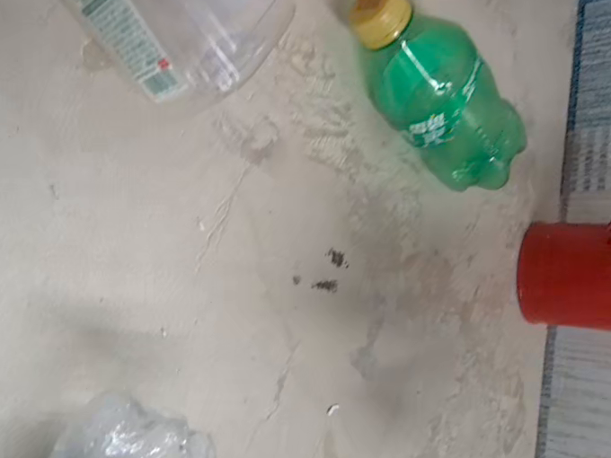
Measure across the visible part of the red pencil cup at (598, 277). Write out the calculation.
Actual span: about 8.2 cm
Opposite edges: (597, 329), (600, 226)
Span in pixels = sqrt((600 - 597)^2 + (329 - 226)^2) = 103 px
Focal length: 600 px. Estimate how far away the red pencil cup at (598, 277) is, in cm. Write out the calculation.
Depth = focal length * actual span / span in pixels = 600 * 8.2 / 103 = 47.8 cm
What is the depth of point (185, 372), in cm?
29.6
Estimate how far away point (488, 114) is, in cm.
36.8
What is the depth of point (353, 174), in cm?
37.6
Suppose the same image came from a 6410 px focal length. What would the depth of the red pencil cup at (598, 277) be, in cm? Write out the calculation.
Depth = focal length * actual span / span in pixels = 6410 * 8.2 / 103 = 510.3 cm
